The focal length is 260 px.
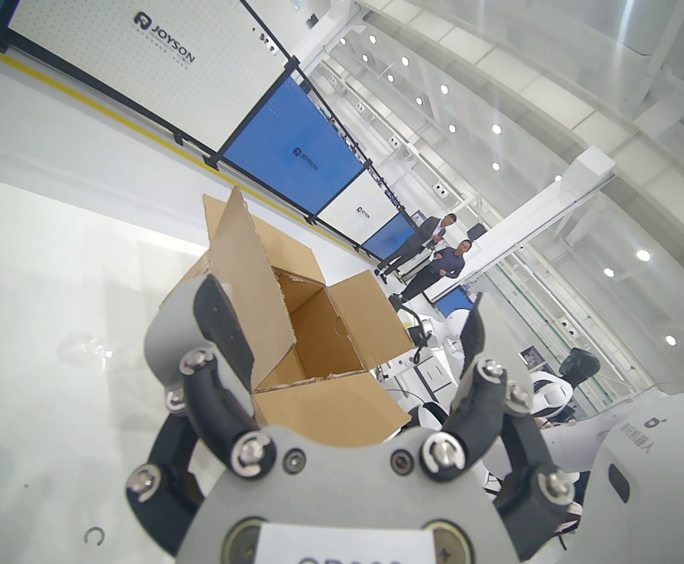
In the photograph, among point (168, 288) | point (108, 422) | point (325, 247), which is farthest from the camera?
point (325, 247)

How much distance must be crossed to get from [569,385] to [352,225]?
3454 millimetres

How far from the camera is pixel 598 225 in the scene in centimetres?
611.9

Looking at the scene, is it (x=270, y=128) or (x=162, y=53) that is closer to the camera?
(x=162, y=53)

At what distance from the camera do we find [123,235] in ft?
1.505

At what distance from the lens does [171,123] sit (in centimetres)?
199.0

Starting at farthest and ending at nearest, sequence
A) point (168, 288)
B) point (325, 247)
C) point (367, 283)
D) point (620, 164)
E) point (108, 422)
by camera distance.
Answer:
point (620, 164), point (325, 247), point (367, 283), point (168, 288), point (108, 422)

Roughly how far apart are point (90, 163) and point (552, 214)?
300.40 inches

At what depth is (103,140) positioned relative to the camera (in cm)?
144.5

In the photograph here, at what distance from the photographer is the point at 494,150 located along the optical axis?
22.431 ft

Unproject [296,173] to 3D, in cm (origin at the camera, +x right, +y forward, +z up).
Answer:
(-60.3, 296.7, 127.3)

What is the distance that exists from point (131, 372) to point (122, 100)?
7.897ft

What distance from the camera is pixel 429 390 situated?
10.337 feet

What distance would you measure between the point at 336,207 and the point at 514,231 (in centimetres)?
479.5

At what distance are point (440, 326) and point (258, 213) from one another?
239.7 centimetres

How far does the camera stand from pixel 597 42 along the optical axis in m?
3.719

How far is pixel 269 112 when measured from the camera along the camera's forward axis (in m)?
2.279

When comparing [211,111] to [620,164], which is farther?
[620,164]

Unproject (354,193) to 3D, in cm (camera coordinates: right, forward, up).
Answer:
(9.2, 369.5, 129.5)

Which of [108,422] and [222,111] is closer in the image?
[108,422]

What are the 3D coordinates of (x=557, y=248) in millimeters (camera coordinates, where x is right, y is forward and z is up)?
(6348, 7532, 1039)

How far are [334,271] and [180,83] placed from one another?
2.277m

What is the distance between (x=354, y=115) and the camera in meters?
6.691
